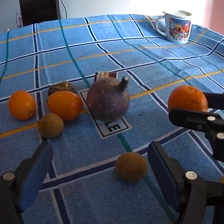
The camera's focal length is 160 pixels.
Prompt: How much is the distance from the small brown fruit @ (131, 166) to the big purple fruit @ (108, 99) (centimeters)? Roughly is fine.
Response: Just about 7 centimeters.

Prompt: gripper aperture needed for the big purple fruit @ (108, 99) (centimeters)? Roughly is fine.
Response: Approximately 5 centimeters.

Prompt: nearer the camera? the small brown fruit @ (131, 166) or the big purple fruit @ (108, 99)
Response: Pretty sure it's the small brown fruit.

